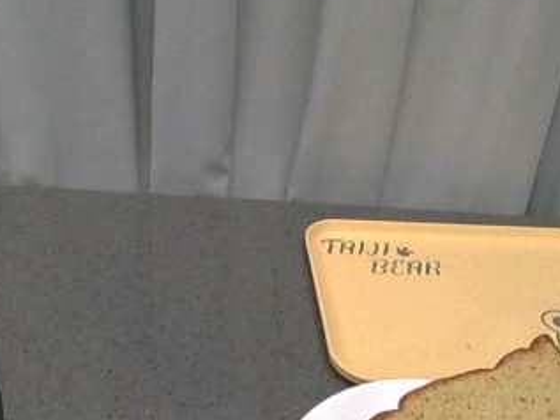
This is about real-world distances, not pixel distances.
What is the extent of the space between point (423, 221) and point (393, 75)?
6.21 inches

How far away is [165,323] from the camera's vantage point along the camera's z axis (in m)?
0.55

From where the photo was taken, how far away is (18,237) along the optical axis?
644mm

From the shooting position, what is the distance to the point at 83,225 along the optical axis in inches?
26.59

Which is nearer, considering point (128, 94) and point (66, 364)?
point (66, 364)

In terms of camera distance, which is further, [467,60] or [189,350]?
[467,60]

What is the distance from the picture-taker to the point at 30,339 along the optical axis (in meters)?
0.52

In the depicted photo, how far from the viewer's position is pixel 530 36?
2.210 ft

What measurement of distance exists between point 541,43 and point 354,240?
24.8cm

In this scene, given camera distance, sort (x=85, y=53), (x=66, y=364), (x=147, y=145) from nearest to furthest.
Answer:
(x=66, y=364), (x=85, y=53), (x=147, y=145)

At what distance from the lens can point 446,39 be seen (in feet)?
2.21

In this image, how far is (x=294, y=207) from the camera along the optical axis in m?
0.75

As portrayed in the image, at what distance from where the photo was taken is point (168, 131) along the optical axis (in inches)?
27.52

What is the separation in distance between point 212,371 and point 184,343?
0.04 metres

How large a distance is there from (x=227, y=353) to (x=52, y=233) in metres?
0.23

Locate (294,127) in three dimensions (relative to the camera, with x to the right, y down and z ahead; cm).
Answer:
(1.3, -8.1, 71.3)

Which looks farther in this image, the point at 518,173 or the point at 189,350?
the point at 518,173

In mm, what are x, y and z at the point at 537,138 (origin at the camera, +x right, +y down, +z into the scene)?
(256, -70, 730)

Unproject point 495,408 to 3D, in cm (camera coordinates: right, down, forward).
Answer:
(11.8, 11.0, 39.0)

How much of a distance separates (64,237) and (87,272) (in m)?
0.07

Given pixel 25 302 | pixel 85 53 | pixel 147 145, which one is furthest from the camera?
pixel 147 145

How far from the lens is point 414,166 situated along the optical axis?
29.19 inches

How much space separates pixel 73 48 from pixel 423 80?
1.085 feet
